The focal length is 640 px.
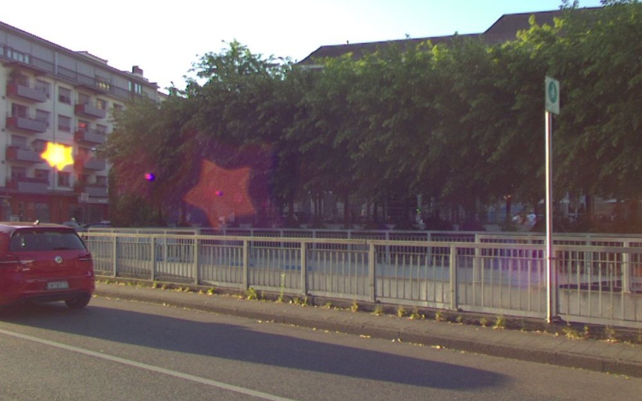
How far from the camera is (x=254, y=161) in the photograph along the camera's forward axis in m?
26.3

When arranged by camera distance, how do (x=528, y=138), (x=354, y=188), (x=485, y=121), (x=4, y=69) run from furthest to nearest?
(x=4, y=69), (x=354, y=188), (x=485, y=121), (x=528, y=138)

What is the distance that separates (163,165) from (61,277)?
61.5ft

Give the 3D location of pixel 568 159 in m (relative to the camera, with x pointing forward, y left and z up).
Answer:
(17.21, -6.48, 1.04)

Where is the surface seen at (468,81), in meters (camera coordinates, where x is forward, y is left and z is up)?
(20.59, -4.63, 3.65)

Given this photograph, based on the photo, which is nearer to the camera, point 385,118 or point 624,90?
point 624,90

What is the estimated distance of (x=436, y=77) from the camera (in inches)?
856

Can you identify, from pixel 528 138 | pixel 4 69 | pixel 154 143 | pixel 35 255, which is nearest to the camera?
pixel 35 255

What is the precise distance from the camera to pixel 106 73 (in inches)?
2820

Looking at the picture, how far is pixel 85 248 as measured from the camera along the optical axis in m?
9.50

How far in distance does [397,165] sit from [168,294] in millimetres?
12098

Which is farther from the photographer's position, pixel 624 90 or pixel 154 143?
pixel 154 143

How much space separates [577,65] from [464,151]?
13.0ft

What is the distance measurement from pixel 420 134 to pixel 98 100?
56666mm

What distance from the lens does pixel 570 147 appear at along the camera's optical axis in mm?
17564

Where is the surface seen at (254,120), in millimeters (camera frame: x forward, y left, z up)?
(26307, 2766, 3188)

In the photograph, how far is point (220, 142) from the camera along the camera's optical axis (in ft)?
87.0

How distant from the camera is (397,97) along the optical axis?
73.4 ft

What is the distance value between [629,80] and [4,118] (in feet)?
176

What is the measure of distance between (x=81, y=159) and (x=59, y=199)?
4665 mm

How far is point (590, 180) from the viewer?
1958 cm

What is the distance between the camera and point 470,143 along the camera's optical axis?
69.3ft
